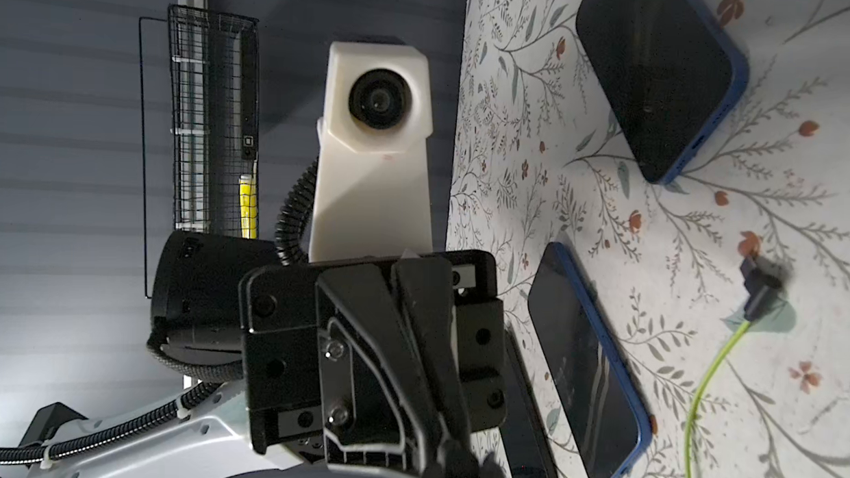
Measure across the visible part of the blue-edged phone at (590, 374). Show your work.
True size ≈ 14.4 cm
Edge pixels: (544, 250), (627, 471)
Apparent size = sqrt((627 - 544)^2 + (471 - 250)^2) = 236 px
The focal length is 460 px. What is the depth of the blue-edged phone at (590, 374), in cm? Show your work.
Depth = focal length * true size / apparent size = 460 * 14.4 / 236 = 28.1 cm
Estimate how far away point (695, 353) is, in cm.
21.4
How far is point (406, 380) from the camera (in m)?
0.115
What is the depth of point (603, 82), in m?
0.286
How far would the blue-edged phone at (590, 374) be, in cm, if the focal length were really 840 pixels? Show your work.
Depth = focal length * true size / apparent size = 840 * 14.4 / 236 = 51.3 cm
